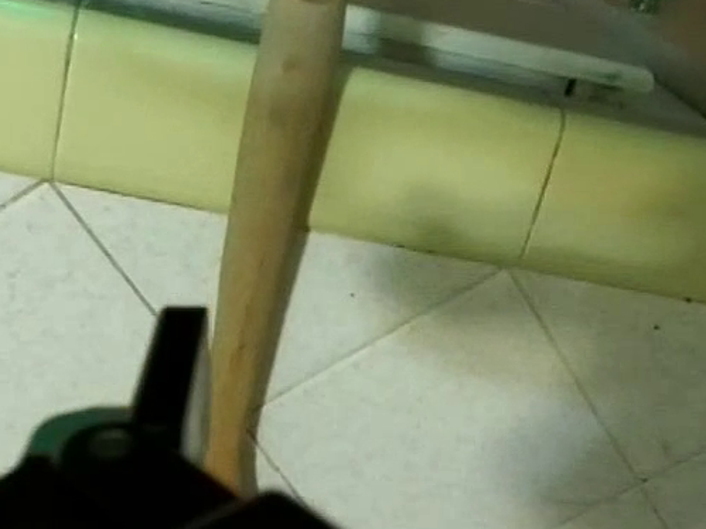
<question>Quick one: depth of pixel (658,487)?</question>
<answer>15.9in</answer>
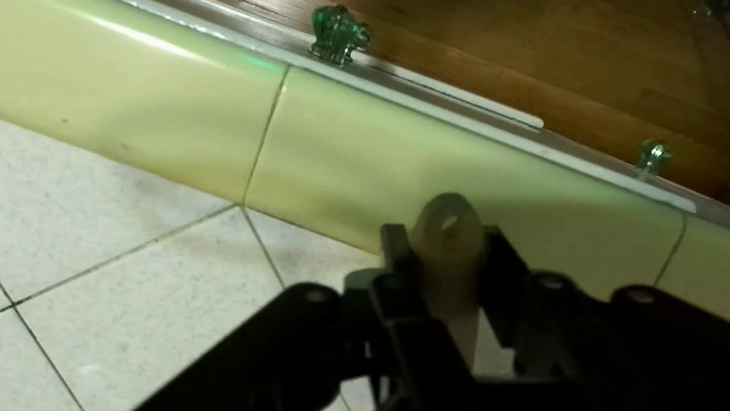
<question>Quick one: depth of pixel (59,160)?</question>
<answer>7.7in</answer>
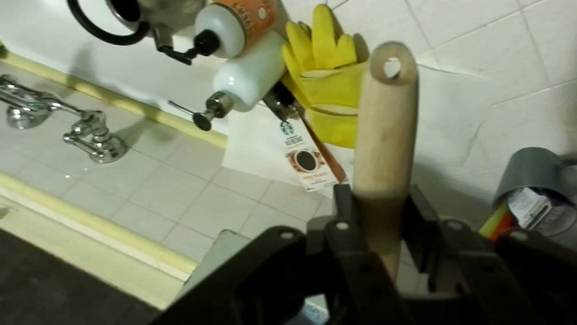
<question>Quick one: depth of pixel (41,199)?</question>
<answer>27.9in</answer>
